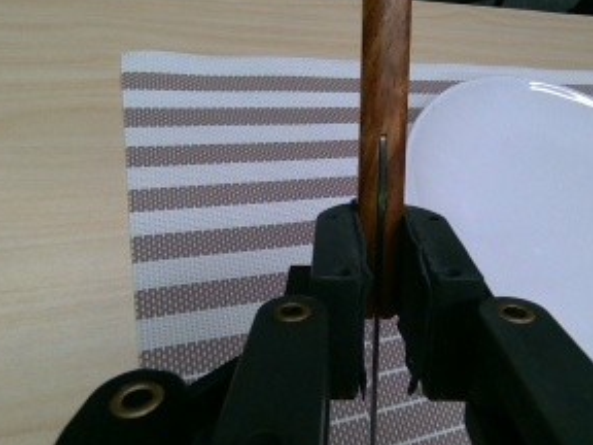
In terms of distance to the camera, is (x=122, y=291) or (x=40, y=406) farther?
(x=122, y=291)

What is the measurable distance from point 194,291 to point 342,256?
0.345ft

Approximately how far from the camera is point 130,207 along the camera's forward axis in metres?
0.19

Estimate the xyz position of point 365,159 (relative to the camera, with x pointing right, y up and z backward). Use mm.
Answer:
(15, 14, -96)

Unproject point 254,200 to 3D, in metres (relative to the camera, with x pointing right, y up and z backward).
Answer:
(-0.018, 0.010, -0.200)

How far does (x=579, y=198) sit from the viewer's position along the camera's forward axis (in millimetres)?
229

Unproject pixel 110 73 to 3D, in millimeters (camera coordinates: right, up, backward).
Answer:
(-89, 72, -224)

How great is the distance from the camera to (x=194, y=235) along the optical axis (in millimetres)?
186

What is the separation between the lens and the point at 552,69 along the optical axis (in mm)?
300

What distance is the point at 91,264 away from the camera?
0.17 m

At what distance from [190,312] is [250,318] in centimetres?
2.2

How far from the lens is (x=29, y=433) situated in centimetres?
14.4

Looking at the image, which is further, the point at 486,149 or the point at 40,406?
the point at 486,149

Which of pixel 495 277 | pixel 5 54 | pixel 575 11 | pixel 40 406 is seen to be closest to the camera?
pixel 40 406

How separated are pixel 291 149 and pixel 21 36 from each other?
13.9 cm

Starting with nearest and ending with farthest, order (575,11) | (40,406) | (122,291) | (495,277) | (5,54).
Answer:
(40,406), (122,291), (495,277), (5,54), (575,11)

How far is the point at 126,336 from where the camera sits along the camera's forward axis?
163 mm

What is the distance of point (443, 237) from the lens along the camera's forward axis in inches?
3.49

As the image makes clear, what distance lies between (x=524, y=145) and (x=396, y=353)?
0.483 feet

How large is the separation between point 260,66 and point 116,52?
71 mm

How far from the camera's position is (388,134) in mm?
94

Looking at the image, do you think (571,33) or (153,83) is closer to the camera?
(153,83)

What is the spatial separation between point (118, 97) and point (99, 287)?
95mm
